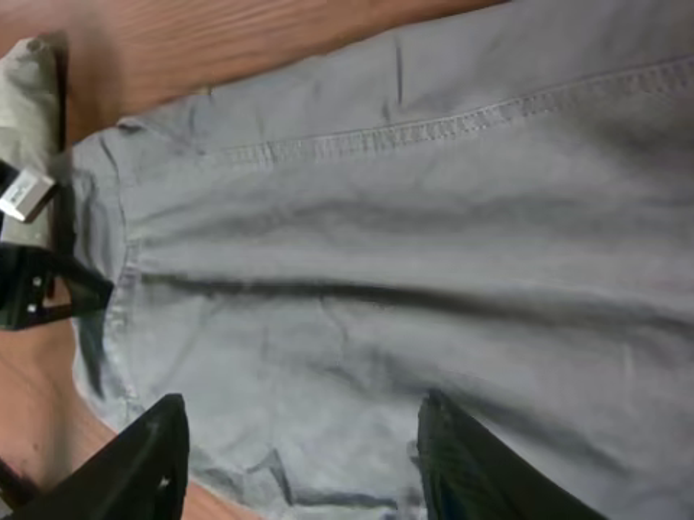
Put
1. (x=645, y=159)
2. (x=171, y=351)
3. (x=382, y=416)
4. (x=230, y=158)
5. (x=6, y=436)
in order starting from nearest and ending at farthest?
(x=645, y=159) → (x=382, y=416) → (x=230, y=158) → (x=171, y=351) → (x=6, y=436)

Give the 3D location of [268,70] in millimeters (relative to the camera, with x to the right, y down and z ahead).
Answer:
(-51, -123, 300)

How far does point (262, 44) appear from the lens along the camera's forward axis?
0.994ft

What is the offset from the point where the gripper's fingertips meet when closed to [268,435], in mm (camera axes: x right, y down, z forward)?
(-40, 76, 197)

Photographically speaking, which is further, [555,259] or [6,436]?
[6,436]

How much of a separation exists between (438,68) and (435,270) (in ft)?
0.325

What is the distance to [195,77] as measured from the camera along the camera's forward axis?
0.341 m

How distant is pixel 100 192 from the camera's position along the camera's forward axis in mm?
402

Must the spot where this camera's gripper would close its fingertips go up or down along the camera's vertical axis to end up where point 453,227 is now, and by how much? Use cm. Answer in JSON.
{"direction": "up", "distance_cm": 5.0}

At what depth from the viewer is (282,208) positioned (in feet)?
0.952

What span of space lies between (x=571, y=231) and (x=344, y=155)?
0.121 m

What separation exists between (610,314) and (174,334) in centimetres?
28.2

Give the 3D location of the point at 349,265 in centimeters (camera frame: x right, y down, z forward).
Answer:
(0.1, 0.3, 26.4)

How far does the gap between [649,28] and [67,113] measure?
1.624 feet

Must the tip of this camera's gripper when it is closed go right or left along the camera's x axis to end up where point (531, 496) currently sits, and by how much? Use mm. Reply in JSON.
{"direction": "right", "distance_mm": 33}

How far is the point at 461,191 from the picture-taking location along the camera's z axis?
229 mm

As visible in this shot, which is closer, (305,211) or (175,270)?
(305,211)

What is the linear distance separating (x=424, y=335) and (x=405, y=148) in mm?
96

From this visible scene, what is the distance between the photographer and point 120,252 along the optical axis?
0.392m

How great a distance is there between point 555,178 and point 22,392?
61.9cm

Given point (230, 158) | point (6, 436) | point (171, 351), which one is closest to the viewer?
point (230, 158)

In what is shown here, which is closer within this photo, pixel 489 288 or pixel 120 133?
pixel 489 288

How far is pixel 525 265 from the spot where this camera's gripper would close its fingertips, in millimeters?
151

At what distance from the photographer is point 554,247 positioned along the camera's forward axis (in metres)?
0.208

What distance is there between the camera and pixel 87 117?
17.16 inches

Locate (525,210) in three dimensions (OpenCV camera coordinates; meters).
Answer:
(0.077, -0.022, 0.213)

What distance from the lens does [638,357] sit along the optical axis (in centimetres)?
19.1
